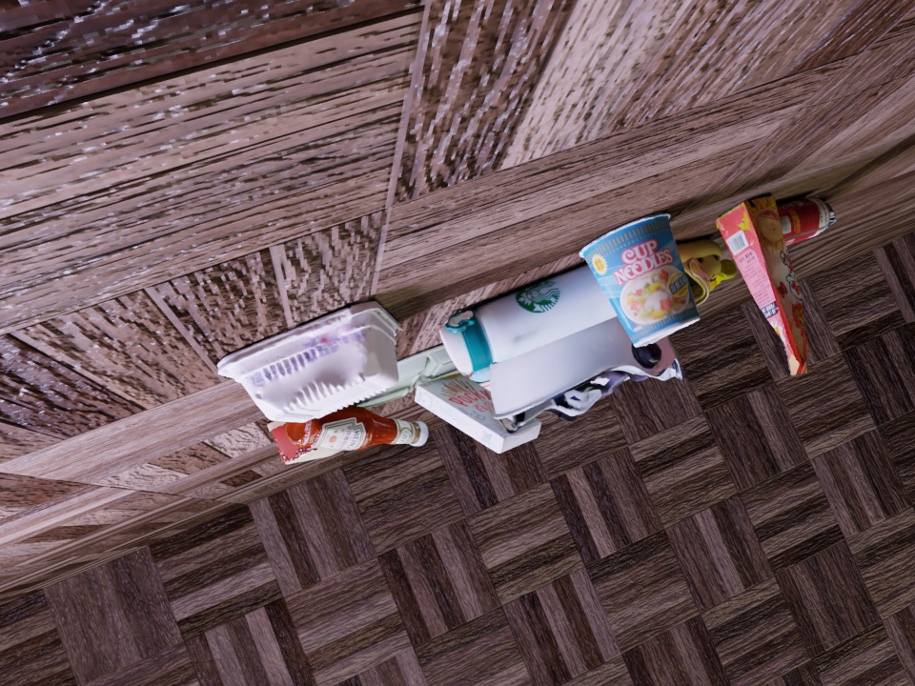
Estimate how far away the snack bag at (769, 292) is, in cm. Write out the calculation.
Edges: (728, 210), (806, 370)
Real size ≈ 20.5 cm
Apparent size = √((806 − 728)² + (370 − 210)²) = 178 px
Focal length ≈ 870 px
Distance = focal length × real size / apparent size = 870 × 20.5 / 178 = 100.2 cm
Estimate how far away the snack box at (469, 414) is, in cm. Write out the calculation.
Edges: (425, 381), (527, 442)
Real size ≈ 15.9 cm
Apparent size = √((527 − 425)² + (442 − 381)²) = 119 px
Distance = focal length × real size / apparent size = 870 × 15.9 / 119 = 116.2 cm
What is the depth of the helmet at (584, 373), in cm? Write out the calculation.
Edges: (493, 407), (670, 339)
Real size ≈ 23.3 cm
Apparent size = √((670 − 493)² + (407 − 339)²) = 190 px
Distance = focal length × real size / apparent size = 870 × 23.3 / 190 = 106.7 cm
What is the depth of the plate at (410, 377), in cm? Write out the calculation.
Edges: (356, 406), (451, 361)
Real size ≈ 14.3 cm
Apparent size = √((451 − 356)² + (406 − 361)²) = 105 px
Distance = focal length × real size / apparent size = 870 × 14.3 / 105 = 118.5 cm
